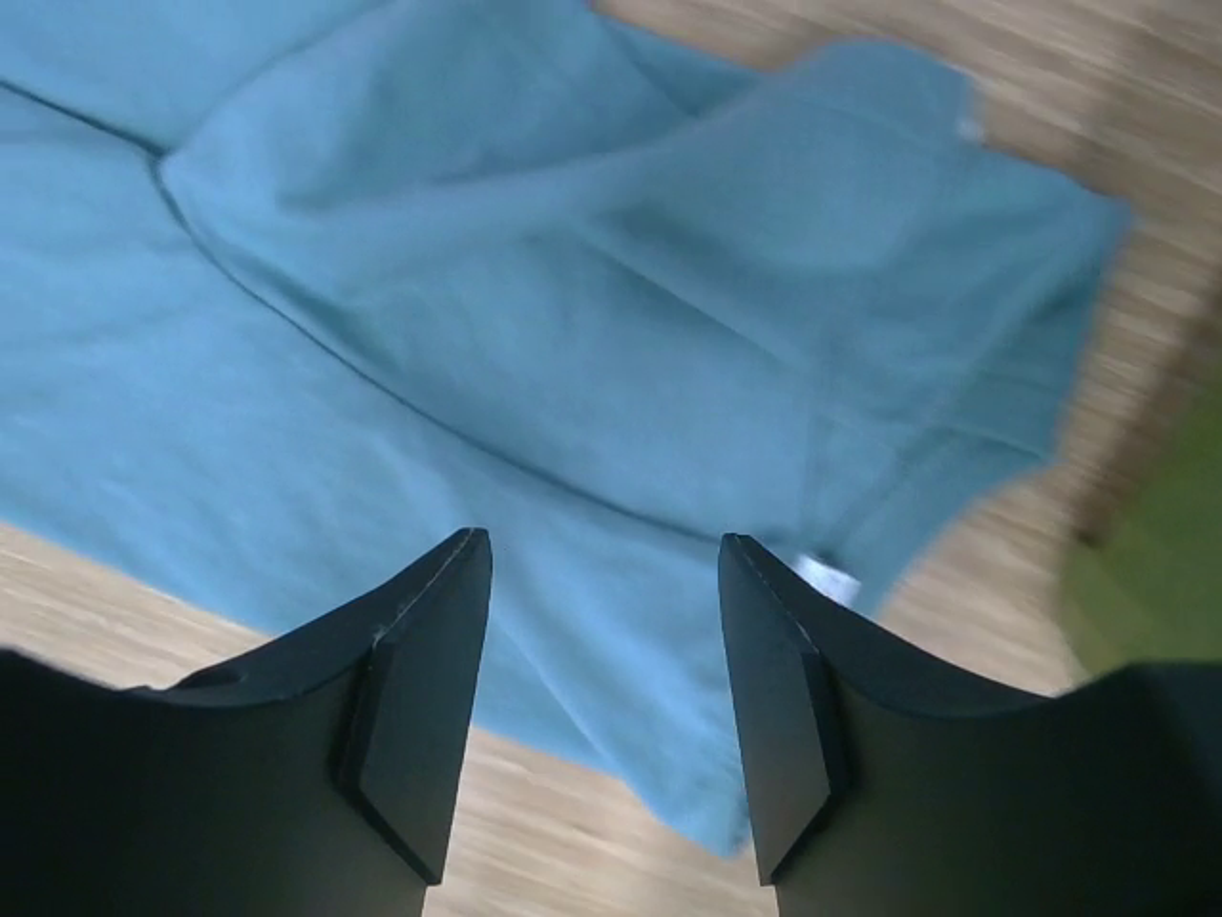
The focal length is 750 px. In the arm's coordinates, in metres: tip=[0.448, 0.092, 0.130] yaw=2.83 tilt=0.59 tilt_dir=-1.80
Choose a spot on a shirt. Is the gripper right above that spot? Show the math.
Shirt: pixel (573, 287)
Spot straight below the gripper: (624, 421)
Error right in the image ≈ -0.017 m
Error up in the image ≈ 0.044 m
Image right, in the arm's axes = (cos(yaw), sin(yaw)) = (cos(2.83), sin(2.83)) = (-0.952, 0.307)
Image up, in the arm's axes = (-sin(yaw), cos(yaw)) = (-0.307, -0.952)
Move = error right · image right + error up · image up = -0.017 · (-0.952, 0.307) + 0.044 · (-0.307, -0.952) = (0.003, -0.047) m
Target = tip + move = (0.448, 0.092) + (0.003, -0.047) = (0.451, 0.045) m
Length of the move = √(0.003² + (-0.047)²) = 0.047 m
Lined up (within 0.02 m)? 0.047 ≥ 0.02, so no
